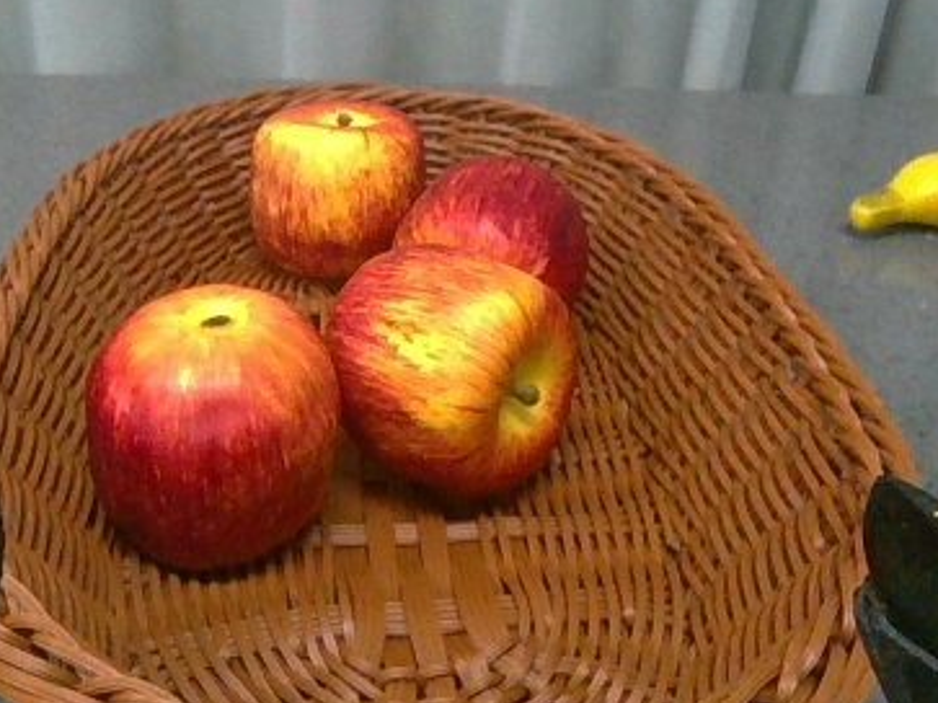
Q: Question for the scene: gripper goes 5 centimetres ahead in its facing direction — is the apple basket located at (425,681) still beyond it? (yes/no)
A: yes
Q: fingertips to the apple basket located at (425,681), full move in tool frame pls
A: Move the gripper 0.6 inches to the right, 5.5 inches down and 3.5 inches forward.
